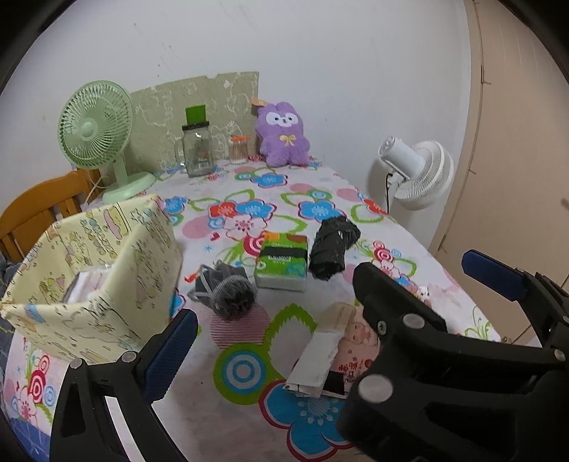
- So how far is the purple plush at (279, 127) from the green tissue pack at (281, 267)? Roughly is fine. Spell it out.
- Four hundred fifty-nine millimetres
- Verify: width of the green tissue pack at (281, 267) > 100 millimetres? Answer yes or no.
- No
